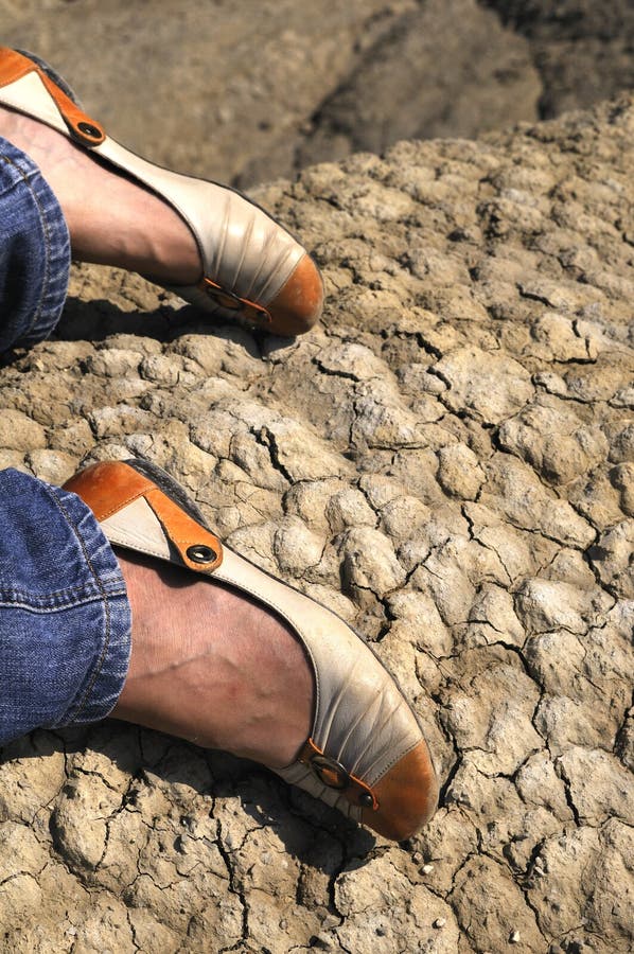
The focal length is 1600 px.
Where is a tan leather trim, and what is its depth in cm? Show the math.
Location: (134, 486)
Opposite edges: (81, 471), (221, 555)
Span in the image = sqrt((221 - 81)^2 + (555 - 471)^2) = 163 px
True span: about 8.8 cm
Depth = focal length * true span / span in the image = 1600 * 8.8 / 163 = 86.4 cm
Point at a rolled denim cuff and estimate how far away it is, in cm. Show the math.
Location: (97, 620)
Opposite edges: (75, 495), (101, 718)
Span in the image = sqrt((101 - 75)^2 + (718 - 495)^2) = 225 px
True span: about 11.4 cm
Depth = focal length * true span / span in the image = 1600 * 11.4 / 225 = 81.1 cm
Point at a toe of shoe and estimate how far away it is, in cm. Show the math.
Location: (405, 796)
Opposite edges: (385, 836), (426, 745)
Span in the image = sqrt((426 - 385)^2 + (836 - 745)^2) = 100 px
True span: about 5.2 cm
Depth = focal length * true span / span in the image = 1600 * 5.2 / 100 = 83.2 cm
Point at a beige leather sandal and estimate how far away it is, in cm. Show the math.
Location: (342, 664)
Opposite edges: (113, 463), (432, 813)
Span in the image = sqrt((432 - 113)^2 + (813 - 463)^2) = 474 px
True span: about 25.0 cm
Depth = focal length * true span / span in the image = 1600 * 25.0 / 474 = 84.4 cm
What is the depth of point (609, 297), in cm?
109.4
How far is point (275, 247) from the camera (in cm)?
99.7
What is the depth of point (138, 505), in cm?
85.3
